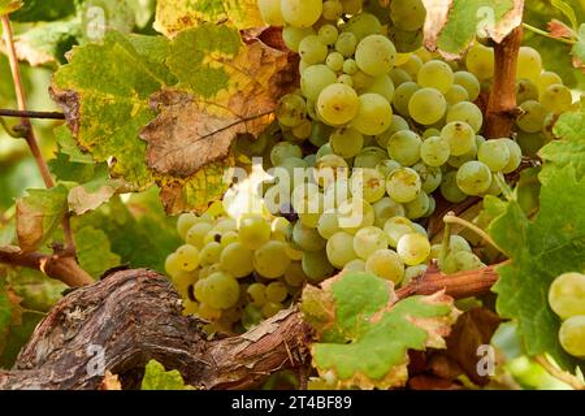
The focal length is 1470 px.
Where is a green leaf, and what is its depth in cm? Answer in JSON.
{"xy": [372, 329], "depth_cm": 47.4}
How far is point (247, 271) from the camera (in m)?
0.605
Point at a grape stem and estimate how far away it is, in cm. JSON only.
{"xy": [469, 226], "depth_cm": 48.7}
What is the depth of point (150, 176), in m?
0.580
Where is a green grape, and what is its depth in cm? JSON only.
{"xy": [338, 104], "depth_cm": 53.6}
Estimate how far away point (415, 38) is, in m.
0.552
